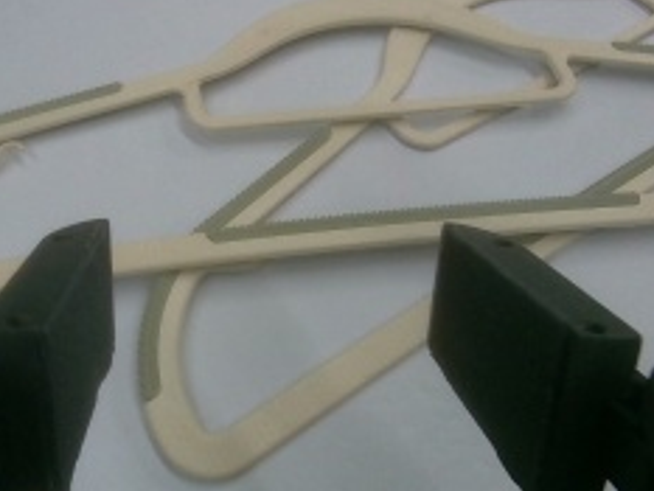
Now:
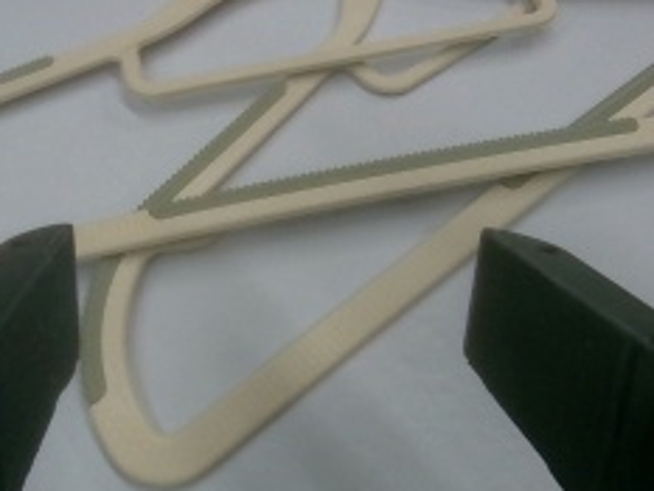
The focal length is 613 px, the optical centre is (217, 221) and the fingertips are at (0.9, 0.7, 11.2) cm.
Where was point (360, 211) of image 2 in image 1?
[389, 253]
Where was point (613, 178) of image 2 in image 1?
[616, 244]
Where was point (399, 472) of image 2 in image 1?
[412, 485]
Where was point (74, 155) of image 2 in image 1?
[137, 176]
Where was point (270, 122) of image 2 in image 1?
[315, 163]
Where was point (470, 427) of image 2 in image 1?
[475, 452]
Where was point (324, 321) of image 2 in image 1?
[352, 347]
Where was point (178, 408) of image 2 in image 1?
[222, 410]
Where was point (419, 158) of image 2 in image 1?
[445, 210]
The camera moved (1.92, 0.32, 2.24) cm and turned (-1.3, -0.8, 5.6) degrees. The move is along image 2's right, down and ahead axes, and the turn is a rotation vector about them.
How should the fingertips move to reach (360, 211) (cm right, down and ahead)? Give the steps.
Match in image 1: (389, 253)
Lens distortion: small
Corrected for the turn = (389, 253) rotated by (1.3, 0.8, -5.6) degrees = (400, 222)
Disparity in x = 400 - 360 = 40 px
Pixels from centre = 400 - 217 = 183 px
Depth = (focal length * move right - pixels from centre * move ahead) / disparity = (613 * 1.92 - 183 * 2.24) / 40 = (1176.96 - 409.92) / 40 = 767.04 / 40 = 19.2 cm
Right of the camera = (x - centre x) * depth / focal length = (360 - 217) * 19.2 / 613 = 4.5 cm
Down from the camera = (y - centre y) * depth / focal length = (211 - 221) * 19.2 / 613 = -0.3 cm
Offset = (right, down, depth) - fingertips = (4.5, -0.3, 19.2) - (0.9, 0.7, 11.2) = (3.6, -1.0, 8.0) cm
If I closed now, would that point be between the fingertips? no
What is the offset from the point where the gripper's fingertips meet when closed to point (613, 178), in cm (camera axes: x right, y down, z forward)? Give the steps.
Match in image 1: (616, 244)
Lens distortion: small, but the point shifts too little to triangulate reliably
Depth by eye ≈ 18.8 cm
Right of the camera ≈ 12.3 cm
Down from the camera ≈ -1.3 cm
Offset = (right, down, depth) - fingertips = (12.3, -1.3, 18.8) - (0.9, 0.7, 11.2) = (11.4, -2.0, 7.6) cm
If I closed now, would that point be between the fingertips? no
